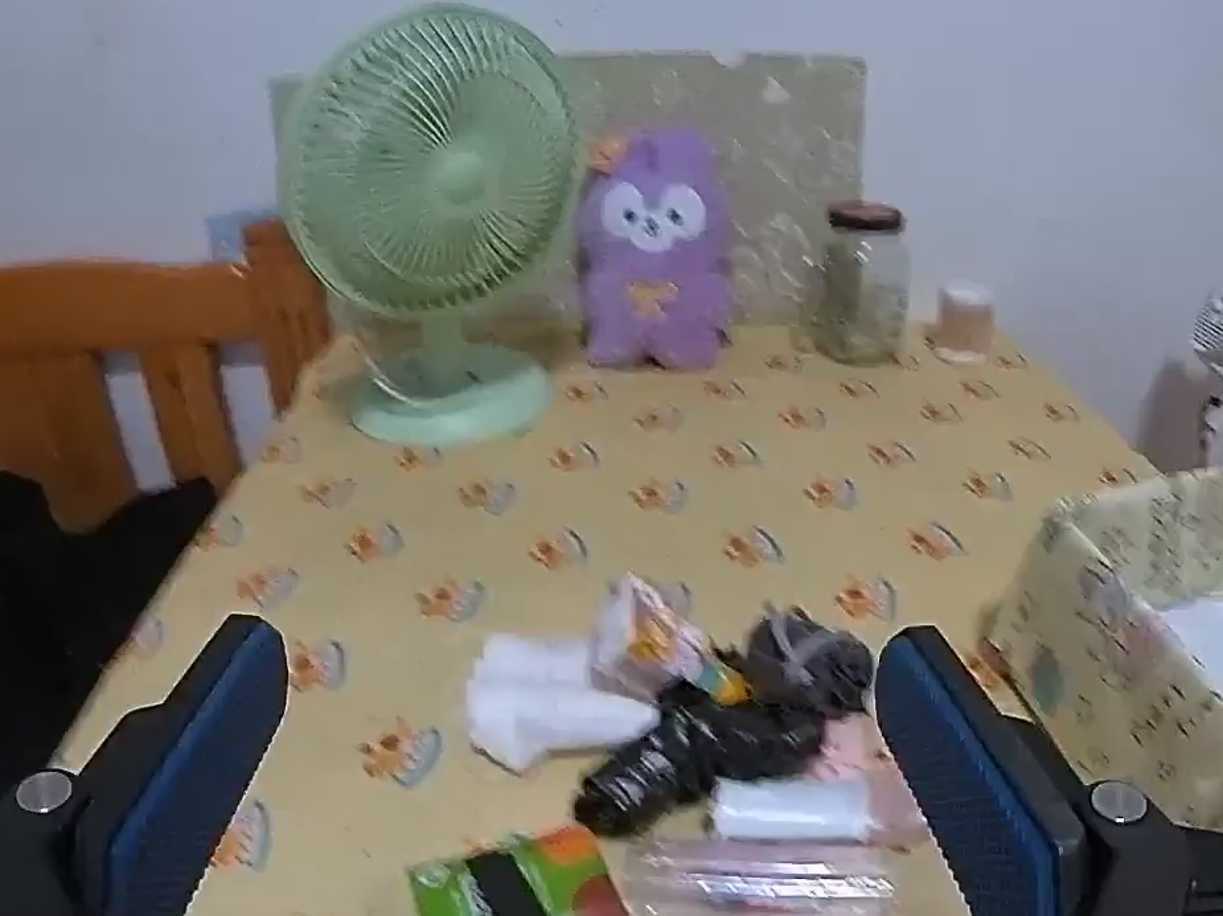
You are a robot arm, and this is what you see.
The span of the purple plush rabbit from edge to edge is 5.3 inches.
Measured from the camera, the green fan is 19.9 inches away.
From the lens, the purple plush rabbit is about 28.9 inches away.
distance from the green fan at (434, 148) to the purple plush rabbit at (653, 220) is roughly 11.1 inches
